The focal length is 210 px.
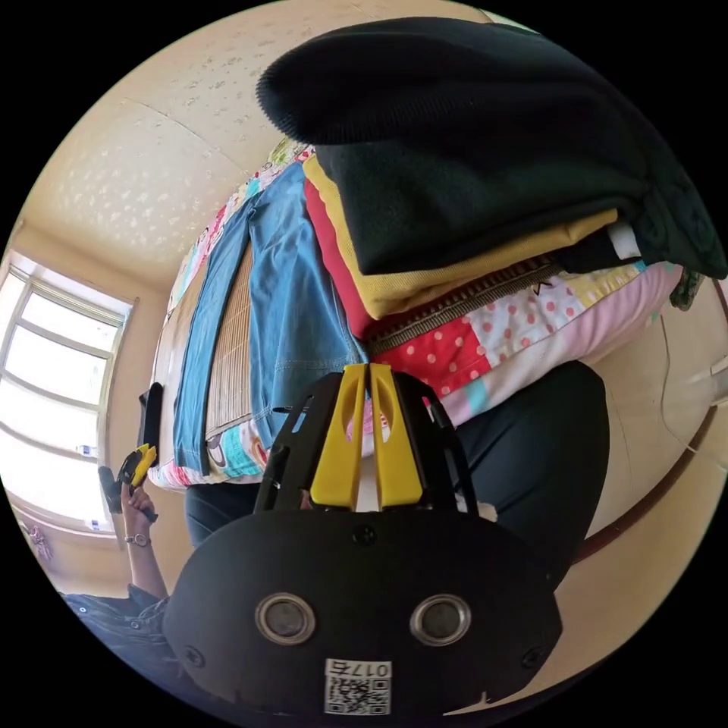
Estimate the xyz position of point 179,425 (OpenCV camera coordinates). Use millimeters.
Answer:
(-493, 147, 445)

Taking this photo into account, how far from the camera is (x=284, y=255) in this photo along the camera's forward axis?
13.16 inches

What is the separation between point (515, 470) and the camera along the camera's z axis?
0.136 m

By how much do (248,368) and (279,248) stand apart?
23.7cm

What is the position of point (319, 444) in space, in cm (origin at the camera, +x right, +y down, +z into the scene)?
(-1.5, 2.7, 7.5)

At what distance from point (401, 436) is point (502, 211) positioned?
119 mm

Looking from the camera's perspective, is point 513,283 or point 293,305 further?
point 293,305

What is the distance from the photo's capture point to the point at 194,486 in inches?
16.81

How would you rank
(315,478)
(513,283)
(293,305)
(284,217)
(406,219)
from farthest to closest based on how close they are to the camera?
(284,217)
(293,305)
(513,283)
(406,219)
(315,478)

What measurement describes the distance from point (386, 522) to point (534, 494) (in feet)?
0.502

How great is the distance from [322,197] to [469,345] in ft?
0.701

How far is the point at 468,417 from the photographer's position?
0.616 feet

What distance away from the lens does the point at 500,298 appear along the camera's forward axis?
0.538 ft

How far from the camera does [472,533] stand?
42mm

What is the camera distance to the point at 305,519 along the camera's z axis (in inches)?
1.85

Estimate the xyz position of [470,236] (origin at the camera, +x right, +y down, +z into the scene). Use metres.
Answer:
(0.057, -0.070, 0.089)

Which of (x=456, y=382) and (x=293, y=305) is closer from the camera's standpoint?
(x=456, y=382)

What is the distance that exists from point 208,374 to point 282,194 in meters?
0.553

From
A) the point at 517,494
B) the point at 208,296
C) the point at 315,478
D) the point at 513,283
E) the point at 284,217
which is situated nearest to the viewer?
the point at 315,478

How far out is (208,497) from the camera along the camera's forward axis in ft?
1.366

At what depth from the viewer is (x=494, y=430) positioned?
17.0 cm

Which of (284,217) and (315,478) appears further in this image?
(284,217)

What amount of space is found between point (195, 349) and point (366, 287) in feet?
1.884
